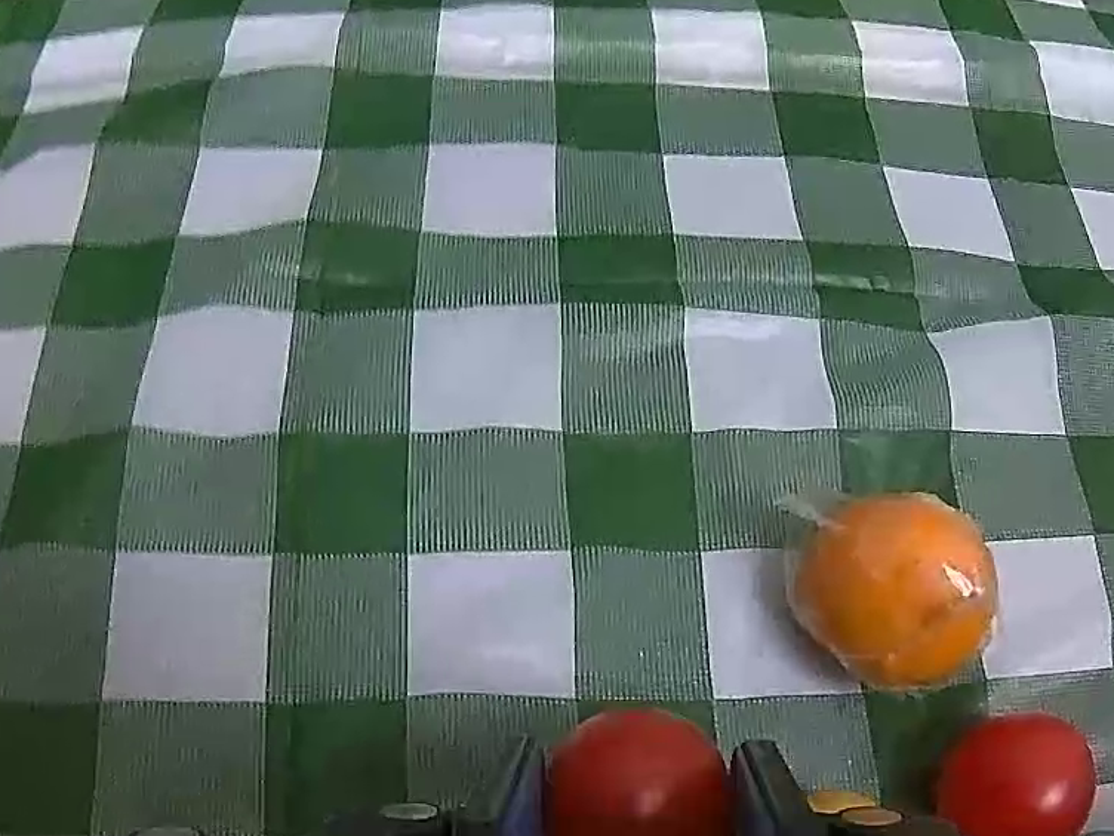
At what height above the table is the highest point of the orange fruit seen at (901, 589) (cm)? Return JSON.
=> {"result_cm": 2.5}
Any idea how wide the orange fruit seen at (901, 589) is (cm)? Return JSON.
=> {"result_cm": 4.0}
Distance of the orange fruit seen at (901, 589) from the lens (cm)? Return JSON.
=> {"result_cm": 20.1}
